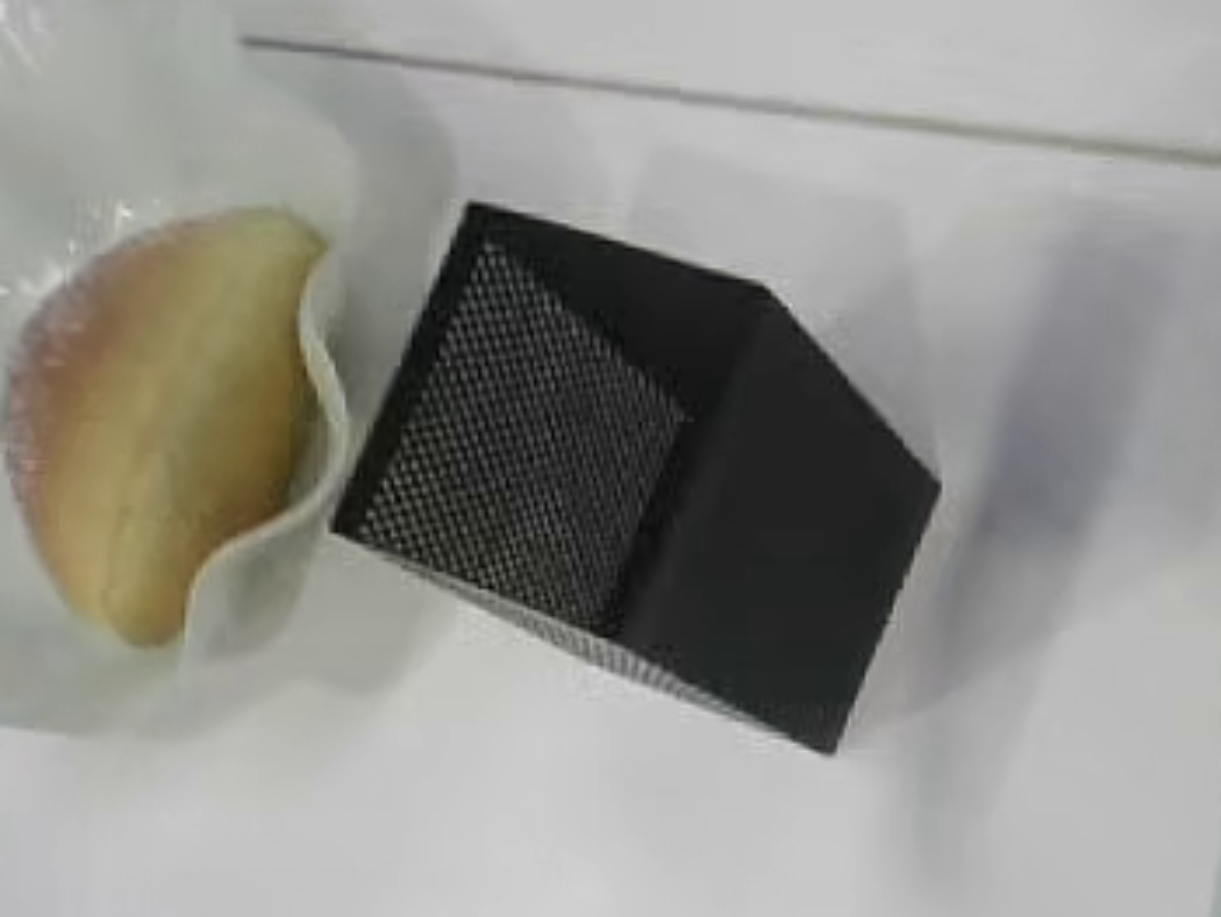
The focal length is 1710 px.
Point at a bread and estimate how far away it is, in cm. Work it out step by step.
Pixel: (155, 427)
Edge pixels: (142, 643), (168, 229)
Apparent span = sqrt((168 - 142)^2 + (643 - 229)^2) = 415 px
Physical span: about 10.6 cm
Depth = focal length * physical span / apparent span = 1710 * 10.6 / 415 = 43.7 cm
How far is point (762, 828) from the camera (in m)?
0.409
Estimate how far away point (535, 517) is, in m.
0.388
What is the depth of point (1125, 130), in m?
0.414
